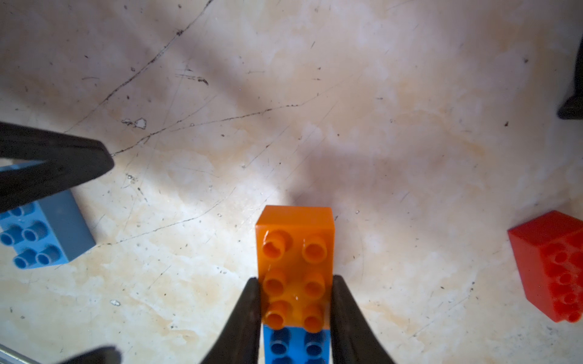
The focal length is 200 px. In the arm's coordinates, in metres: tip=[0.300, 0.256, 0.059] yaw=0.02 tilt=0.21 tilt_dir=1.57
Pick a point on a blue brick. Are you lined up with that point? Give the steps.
Blue brick: pixel (292, 346)
Where the gripper would land: (293, 296)
Gap right in the image: about 0.000 m
Gap up in the image: about -0.018 m
Image right, in the arm's axes = (cos(yaw), sin(yaw)) = (cos(0.02), sin(0.02)) = (1.000, 0.020)
Image up, in the arm's axes = (-sin(yaw), cos(yaw)) = (-0.020, 1.000)
Move = gap right * image right + gap up * image up = 0.000 * (1.000, 0.020) + (-0.018) * (-0.020, 1.000) = (0.000, -0.018) m
New position = tip + move = (0.300, 0.256) + (0.000, -0.018) = (0.300, 0.238) m
Distance to move = sqrt(0.000^2 + (-0.018)^2) = 0.018 m
Lined up (within 0.02 m)? 0.018 < 0.02, so yes
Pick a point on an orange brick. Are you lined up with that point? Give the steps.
Orange brick: pixel (294, 231)
Where the gripper would land: (293, 296)
Gap right in the image: about 0.001 m
Gap up in the image: about 0.034 m
Image right, in the arm's axes = (cos(yaw), sin(yaw)) = (cos(0.02), sin(0.02)) = (1.000, 0.020)
Image up, in the arm's axes = (-sin(yaw), cos(yaw)) = (-0.020, 1.000)
Move = gap right * image right + gap up * image up = 0.001 * (1.000, 0.020) + 0.034 * (-0.020, 1.000) = (0.000, 0.034) m
New position = tip + move = (0.300, 0.256) + (0.000, 0.034) = (0.300, 0.290) m
Distance to move = sqrt(0.000^2 + 0.034^2) = 0.034 m
Lined up (within 0.02 m)? 0.034 >= 0.02, so no
